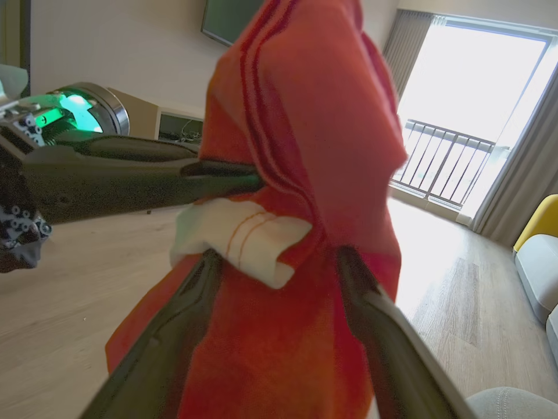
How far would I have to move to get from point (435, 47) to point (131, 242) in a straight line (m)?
3.93 m
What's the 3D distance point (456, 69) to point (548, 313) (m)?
2.96 m
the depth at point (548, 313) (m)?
1.41 m
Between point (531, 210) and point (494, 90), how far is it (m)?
1.37 m
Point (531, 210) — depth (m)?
2.98 m
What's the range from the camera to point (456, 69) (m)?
3.33 m
